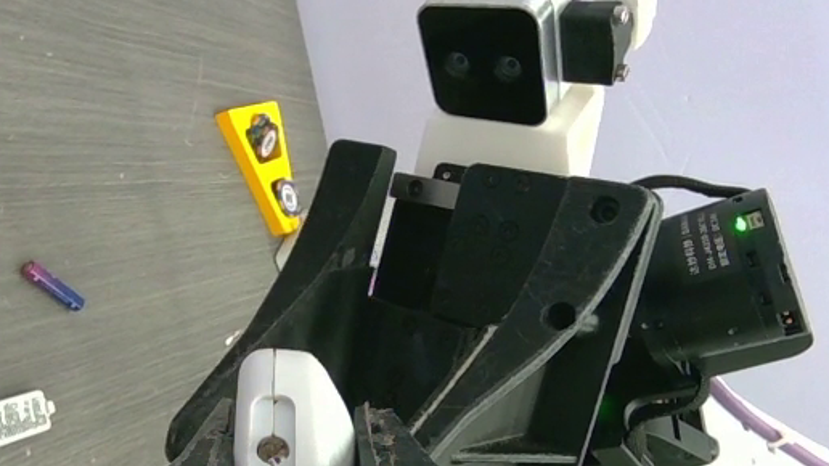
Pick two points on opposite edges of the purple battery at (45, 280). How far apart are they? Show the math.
Actual span: about 4.4 cm
Edges: (24, 265), (82, 307)
Span in the image = sqrt((82 - 24)^2 + (307 - 265)^2) = 72 px
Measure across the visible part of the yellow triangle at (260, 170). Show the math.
Actual span: about 12.3 cm
Edges: (245, 107), (277, 234)
Span in the image = sqrt((277 - 245)^2 + (234 - 107)^2) = 131 px
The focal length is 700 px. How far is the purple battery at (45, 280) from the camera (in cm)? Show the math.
Depth = focal length * actual span / span in the image = 700 * 4.4 / 72 = 42.8 cm
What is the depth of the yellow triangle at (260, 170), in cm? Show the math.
Depth = focal length * actual span / span in the image = 700 * 12.3 / 131 = 65.7 cm
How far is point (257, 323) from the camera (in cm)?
20.6
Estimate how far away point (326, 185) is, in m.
0.232
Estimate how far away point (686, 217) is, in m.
0.256
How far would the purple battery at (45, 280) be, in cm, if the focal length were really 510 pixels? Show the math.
Depth = focal length * actual span / span in the image = 510 * 4.4 / 72 = 31.2 cm
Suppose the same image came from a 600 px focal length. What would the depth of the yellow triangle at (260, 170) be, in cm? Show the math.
Depth = focal length * actual span / span in the image = 600 * 12.3 / 131 = 56.3 cm
